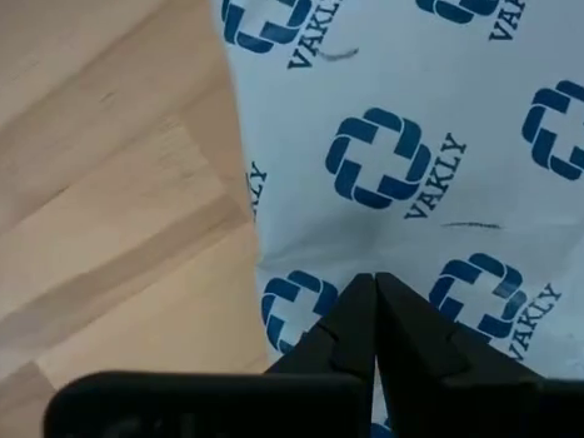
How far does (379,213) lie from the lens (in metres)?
0.113

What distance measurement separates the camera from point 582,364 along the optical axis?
11.7 centimetres

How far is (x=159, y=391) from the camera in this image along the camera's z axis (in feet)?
0.118

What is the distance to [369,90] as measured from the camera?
0.349ft

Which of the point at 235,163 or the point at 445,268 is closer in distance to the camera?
the point at 445,268

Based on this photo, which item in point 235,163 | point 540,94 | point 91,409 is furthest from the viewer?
point 235,163

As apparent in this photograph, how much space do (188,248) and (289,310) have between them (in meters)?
0.054

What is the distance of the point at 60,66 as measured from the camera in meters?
0.149

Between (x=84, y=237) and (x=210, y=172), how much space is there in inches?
2.15

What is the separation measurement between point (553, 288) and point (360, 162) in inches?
2.78

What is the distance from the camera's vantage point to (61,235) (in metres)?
0.158

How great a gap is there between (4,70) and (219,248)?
98 millimetres

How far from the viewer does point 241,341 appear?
15.7 cm

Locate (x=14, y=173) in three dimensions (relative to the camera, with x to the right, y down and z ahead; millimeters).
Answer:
(-102, -17, 156)

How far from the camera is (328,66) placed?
106 mm

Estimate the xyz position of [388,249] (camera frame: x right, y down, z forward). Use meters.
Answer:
(0.028, 0.009, 0.116)

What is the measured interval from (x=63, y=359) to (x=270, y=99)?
0.440 feet

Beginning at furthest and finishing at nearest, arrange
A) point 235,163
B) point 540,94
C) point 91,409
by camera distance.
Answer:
point 235,163 > point 540,94 > point 91,409

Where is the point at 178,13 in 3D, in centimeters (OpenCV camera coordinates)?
(-3.9, -7.0, 14.1)

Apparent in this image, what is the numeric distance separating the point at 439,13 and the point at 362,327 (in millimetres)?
83

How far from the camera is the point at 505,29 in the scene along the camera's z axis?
102 millimetres

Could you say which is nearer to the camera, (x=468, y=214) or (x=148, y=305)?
(x=468, y=214)

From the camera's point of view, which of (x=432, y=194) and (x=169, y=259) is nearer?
(x=432, y=194)
